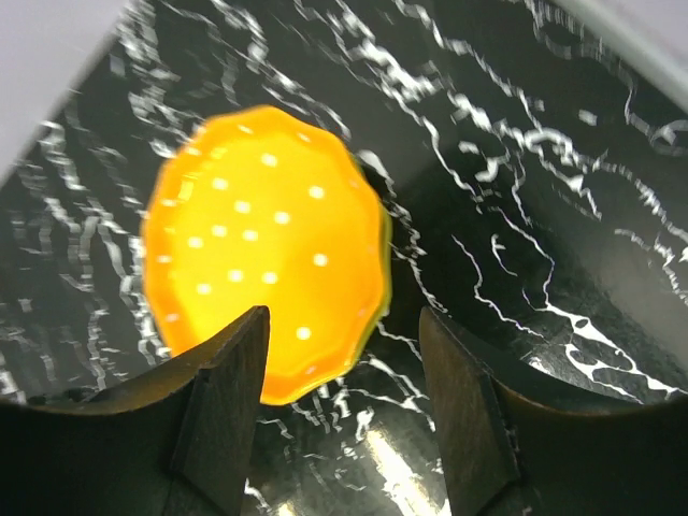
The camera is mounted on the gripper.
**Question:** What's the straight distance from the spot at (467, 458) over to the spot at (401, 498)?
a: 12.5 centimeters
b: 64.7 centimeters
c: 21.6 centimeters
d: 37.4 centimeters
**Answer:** c

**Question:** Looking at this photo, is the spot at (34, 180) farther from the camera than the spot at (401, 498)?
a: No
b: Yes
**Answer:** b

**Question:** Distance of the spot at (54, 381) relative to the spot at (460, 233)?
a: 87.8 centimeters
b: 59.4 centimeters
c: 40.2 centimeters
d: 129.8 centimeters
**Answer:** c

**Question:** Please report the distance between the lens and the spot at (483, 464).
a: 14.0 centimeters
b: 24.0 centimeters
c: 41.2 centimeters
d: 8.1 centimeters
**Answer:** d

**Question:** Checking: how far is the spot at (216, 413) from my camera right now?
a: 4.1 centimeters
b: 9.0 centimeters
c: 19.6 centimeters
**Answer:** b

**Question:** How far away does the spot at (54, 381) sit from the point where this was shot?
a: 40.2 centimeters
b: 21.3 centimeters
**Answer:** a

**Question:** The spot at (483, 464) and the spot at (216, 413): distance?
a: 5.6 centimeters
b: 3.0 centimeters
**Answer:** a

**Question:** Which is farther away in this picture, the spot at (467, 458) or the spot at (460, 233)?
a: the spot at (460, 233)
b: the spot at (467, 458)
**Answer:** a

